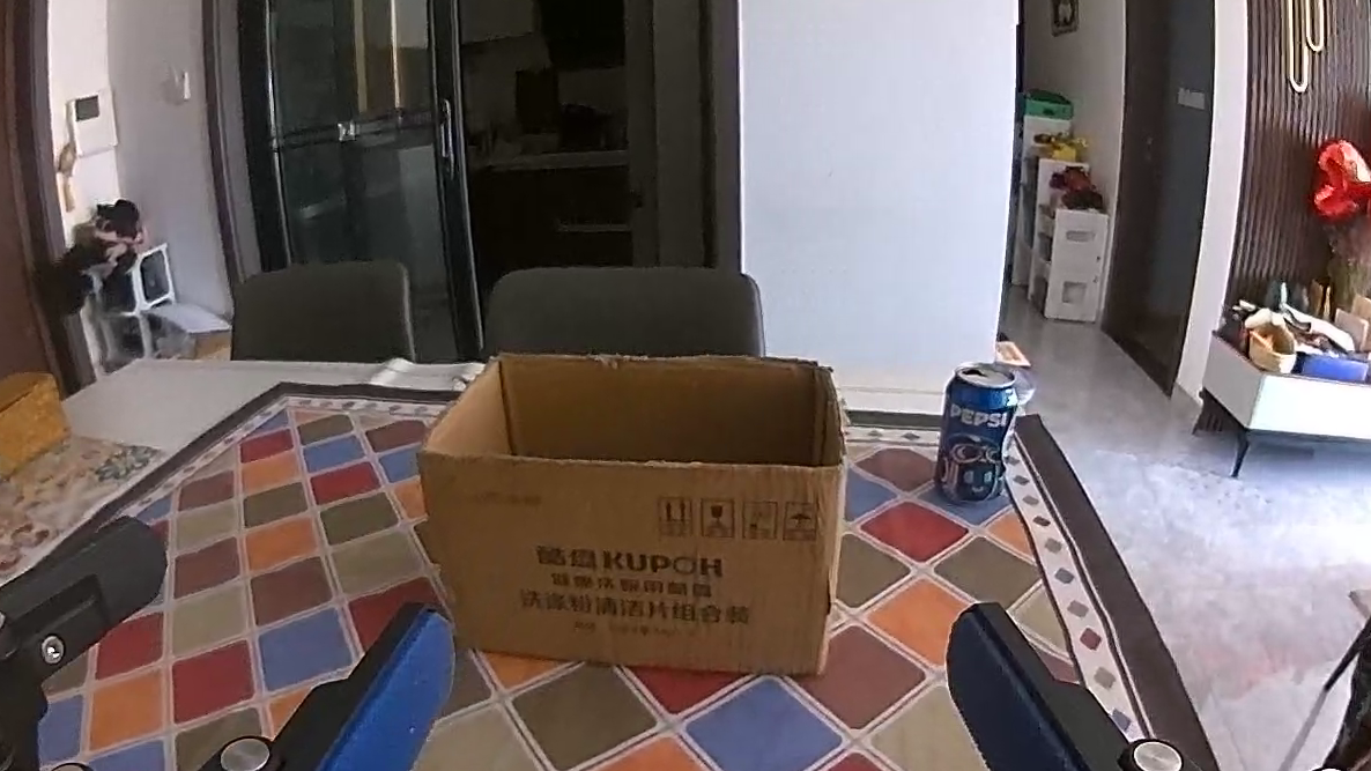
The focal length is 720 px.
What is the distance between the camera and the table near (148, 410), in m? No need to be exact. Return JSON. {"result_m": 0.80}
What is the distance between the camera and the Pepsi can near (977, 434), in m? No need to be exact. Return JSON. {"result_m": 0.54}
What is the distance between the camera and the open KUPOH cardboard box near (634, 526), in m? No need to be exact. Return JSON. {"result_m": 0.37}
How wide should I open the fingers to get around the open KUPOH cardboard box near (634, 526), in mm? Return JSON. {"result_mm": 228}
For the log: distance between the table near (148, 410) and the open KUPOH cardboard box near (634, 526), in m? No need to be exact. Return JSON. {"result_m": 0.87}
